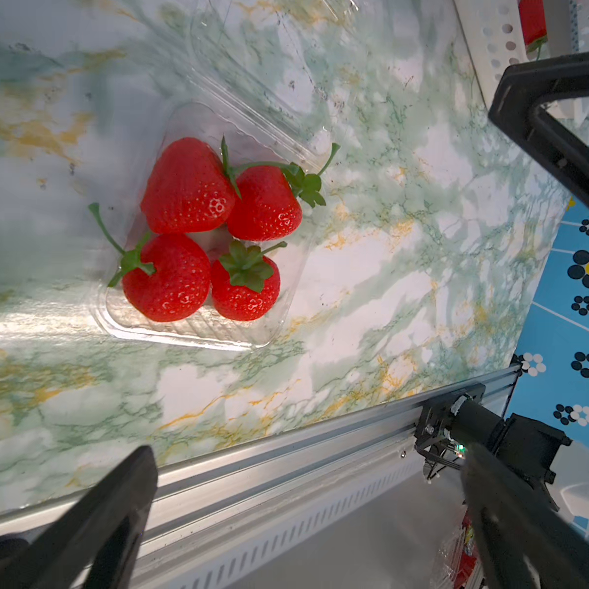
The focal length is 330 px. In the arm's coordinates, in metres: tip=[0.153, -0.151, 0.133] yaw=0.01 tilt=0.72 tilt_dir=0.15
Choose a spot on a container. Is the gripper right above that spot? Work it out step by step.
Container: pixel (193, 334)
Where the gripper would land: (171, 325)
Error right in the image ≈ 0.018 m
Error up in the image ≈ -0.021 m
Image right, in the arm's axes = (cos(yaw), sin(yaw)) = (cos(0.01), sin(0.01)) = (1.000, 0.010)
Image up, in the arm's axes = (-sin(yaw), cos(yaw)) = (-0.010, 1.000)
Move = error right * image right + error up * image up = 0.018 * (1.000, 0.010) + (-0.021) * (-0.010, 1.000) = (0.018, -0.021) m
Target = tip + move = (0.153, -0.151) + (0.018, -0.021) = (0.171, -0.172) m
Length of the move = sqrt(0.018^2 + (-0.021)^2) = 0.028 m
Lined up (within 0.02 m)? 0.028 >= 0.02, so no
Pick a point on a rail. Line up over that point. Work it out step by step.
Rail: pixel (275, 458)
Where the gripper would land: (171, 325)
Error right in the image ≈ 0.072 m
Error up in the image ≈ -0.156 m
Image right, in the arm's axes = (cos(yaw), sin(yaw)) = (cos(0.01), sin(0.01)) = (1.000, 0.010)
Image up, in the arm's axes = (-sin(yaw), cos(yaw)) = (-0.010, 1.000)
Move = error right * image right + error up * image up = 0.072 * (1.000, 0.010) + (-0.156) * (-0.010, 1.000) = (0.074, -0.155) m
Target = tip + move = (0.153, -0.151) + (0.074, -0.155) = (0.227, -0.306) m
Length of the move = sqrt(0.074^2 + (-0.155)^2) = 0.172 m
Lined up before moving (within 0.02 m)? 0.172 >= 0.02, so no
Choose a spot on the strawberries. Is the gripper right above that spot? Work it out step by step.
Strawberries: pixel (188, 189)
Where the gripper would land: (171, 325)
Error right in the image ≈ 0.015 m
Error up in the image ≈ 0.062 m
Image right, in the arm's axes = (cos(yaw), sin(yaw)) = (cos(0.01), sin(0.01)) = (1.000, 0.010)
Image up, in the arm's axes = (-sin(yaw), cos(yaw)) = (-0.010, 1.000)
Move = error right * image right + error up * image up = 0.015 * (1.000, 0.010) + 0.062 * (-0.010, 1.000) = (0.014, 0.062) m
Target = tip + move = (0.153, -0.151) + (0.014, 0.062) = (0.167, -0.089) m
Length of the move = sqrt(0.014^2 + 0.062^2) = 0.064 m
Lined up (within 0.02 m)? 0.064 >= 0.02, so no
